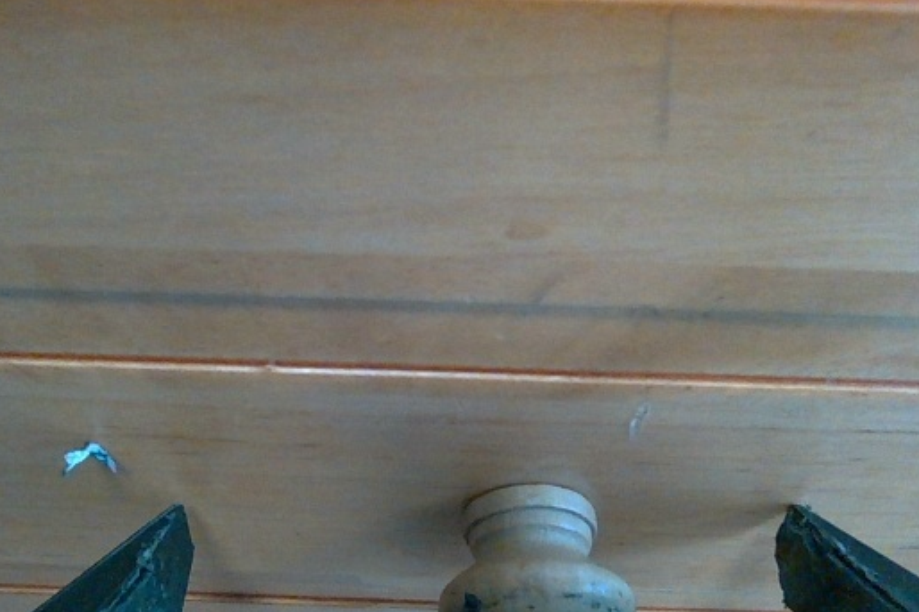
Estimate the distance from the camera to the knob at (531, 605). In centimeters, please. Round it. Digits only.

8

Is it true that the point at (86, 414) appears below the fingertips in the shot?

no

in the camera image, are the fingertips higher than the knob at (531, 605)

yes

